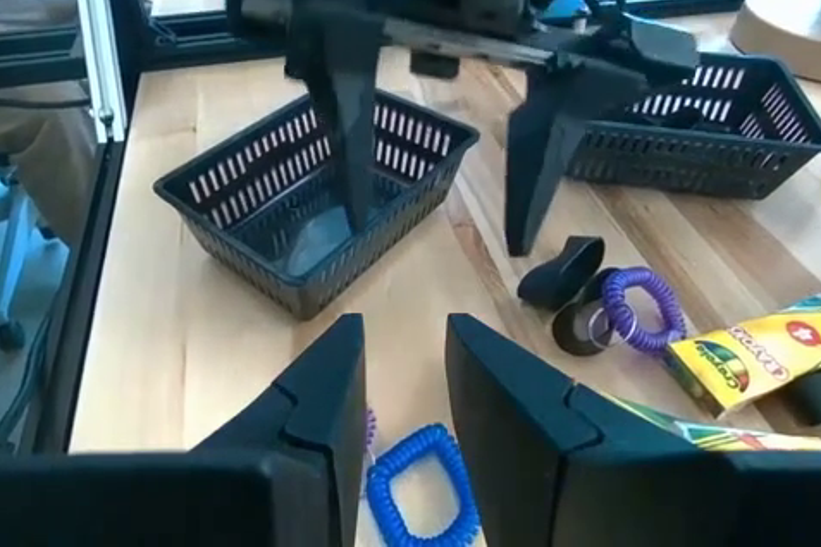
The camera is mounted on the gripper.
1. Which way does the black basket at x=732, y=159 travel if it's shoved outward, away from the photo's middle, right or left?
Right
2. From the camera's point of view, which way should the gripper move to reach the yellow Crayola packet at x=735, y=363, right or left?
Right
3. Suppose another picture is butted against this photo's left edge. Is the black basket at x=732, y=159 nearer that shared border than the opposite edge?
No
